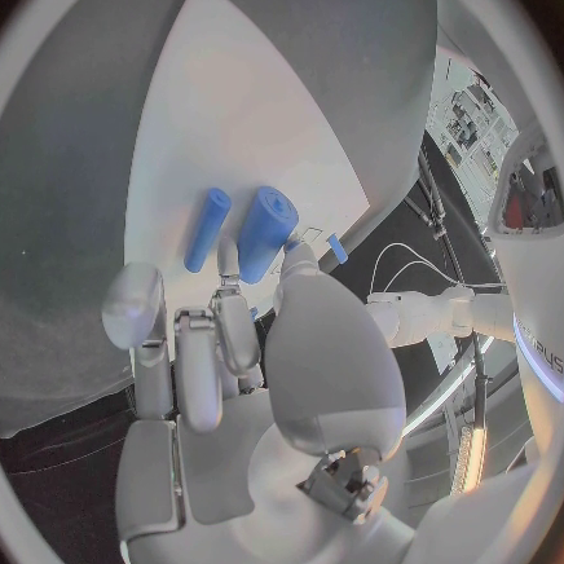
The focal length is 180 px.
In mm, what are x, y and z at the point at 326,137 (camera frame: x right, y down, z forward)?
(35, -88, 114)

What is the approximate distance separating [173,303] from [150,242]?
0.252 feet

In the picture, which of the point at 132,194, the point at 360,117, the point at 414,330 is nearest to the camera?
the point at 132,194

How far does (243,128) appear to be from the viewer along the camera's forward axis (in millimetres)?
77

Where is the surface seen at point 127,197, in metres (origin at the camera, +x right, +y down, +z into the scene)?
(-0.077, -0.036, 0.063)

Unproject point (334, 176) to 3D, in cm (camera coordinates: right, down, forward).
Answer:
(5.3, -8.4, 15.9)

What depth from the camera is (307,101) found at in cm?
8.3

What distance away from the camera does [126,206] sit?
6.5 cm

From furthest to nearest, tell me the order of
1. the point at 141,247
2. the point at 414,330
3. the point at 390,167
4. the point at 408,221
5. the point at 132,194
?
the point at 408,221 > the point at 414,330 > the point at 390,167 > the point at 141,247 > the point at 132,194

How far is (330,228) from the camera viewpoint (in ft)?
0.86

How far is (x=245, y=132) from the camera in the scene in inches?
3.13

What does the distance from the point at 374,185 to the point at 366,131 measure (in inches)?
5.18

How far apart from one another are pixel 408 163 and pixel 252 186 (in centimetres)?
33.7

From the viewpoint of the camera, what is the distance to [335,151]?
0.13 metres

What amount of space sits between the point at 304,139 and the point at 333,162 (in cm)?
4.8

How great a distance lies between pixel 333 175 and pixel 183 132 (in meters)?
0.14

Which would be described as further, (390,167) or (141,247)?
(390,167)

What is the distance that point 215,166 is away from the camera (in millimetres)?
84

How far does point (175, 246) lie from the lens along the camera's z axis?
0.11 metres

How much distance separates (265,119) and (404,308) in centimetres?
43.6

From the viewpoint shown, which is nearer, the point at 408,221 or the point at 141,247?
the point at 141,247

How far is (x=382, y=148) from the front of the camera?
16.9 centimetres

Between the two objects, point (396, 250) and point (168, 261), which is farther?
point (396, 250)
